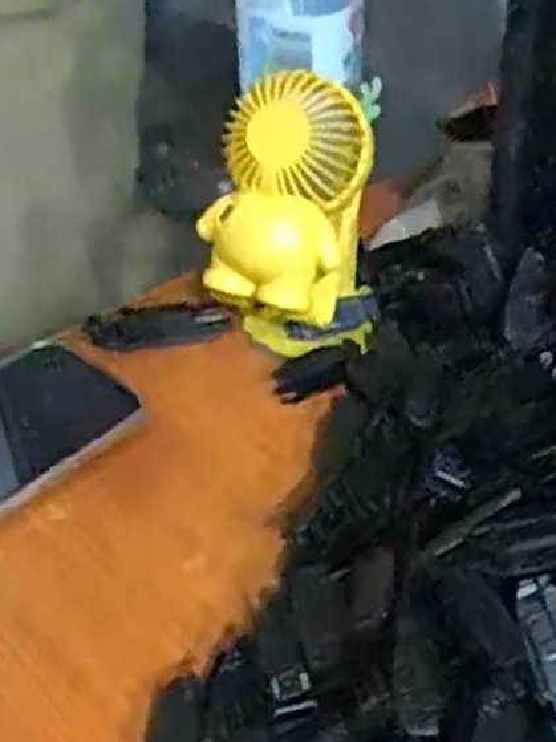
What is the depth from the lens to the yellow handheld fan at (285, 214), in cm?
51.3
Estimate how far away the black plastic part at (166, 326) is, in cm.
55.9
